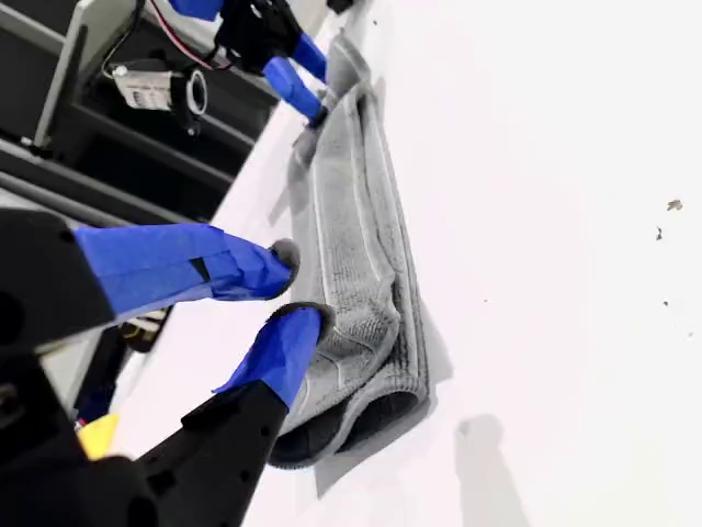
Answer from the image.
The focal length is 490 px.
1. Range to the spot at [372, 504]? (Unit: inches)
7.1 in
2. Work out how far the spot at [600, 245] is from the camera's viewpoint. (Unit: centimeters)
14.1 cm
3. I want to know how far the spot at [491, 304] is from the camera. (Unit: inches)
6.6 in
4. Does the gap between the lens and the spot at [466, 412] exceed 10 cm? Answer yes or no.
Yes
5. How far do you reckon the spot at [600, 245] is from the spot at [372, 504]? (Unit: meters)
0.119 m
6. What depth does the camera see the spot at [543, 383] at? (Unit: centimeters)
14.1 cm
